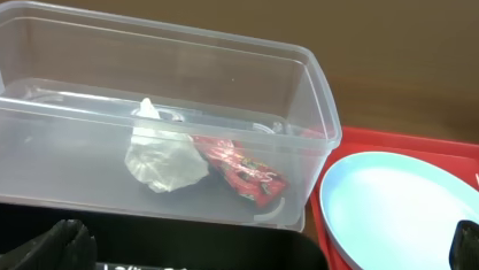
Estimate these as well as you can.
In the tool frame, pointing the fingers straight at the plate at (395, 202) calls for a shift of 12.3 cm right and 17.7 cm down.
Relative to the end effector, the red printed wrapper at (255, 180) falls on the left.
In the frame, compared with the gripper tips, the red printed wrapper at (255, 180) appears higher.
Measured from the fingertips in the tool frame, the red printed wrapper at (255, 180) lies 1.3 cm left, 10.1 cm down and 15.8 cm forward.
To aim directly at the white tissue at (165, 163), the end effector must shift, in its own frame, down.
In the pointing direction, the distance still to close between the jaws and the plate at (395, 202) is 22.3 cm.
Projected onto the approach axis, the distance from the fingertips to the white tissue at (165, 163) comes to 15.1 cm.
